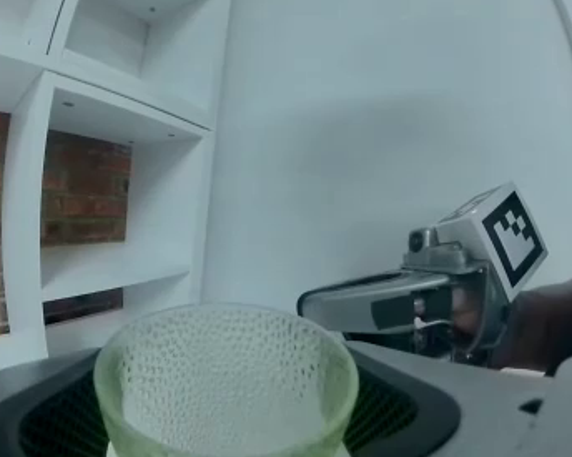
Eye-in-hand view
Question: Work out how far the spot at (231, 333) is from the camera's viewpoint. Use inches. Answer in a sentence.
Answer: The z-distance from the camera to the spot at (231, 333) is 4.1 inches.

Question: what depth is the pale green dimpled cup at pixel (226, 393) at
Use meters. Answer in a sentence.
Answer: From the lens, the pale green dimpled cup at pixel (226, 393) is about 0.103 meters away.

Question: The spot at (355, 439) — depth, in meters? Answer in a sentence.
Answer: The camera sees the spot at (355, 439) at a depth of 0.075 meters.

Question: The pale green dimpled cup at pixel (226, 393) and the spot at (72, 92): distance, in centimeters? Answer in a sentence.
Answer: Taking depth into account, the pale green dimpled cup at pixel (226, 393) and the spot at (72, 92) are 31.9 centimeters apart.

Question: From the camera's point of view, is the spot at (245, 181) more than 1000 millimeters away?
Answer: no

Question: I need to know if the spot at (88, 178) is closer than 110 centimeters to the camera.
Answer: yes

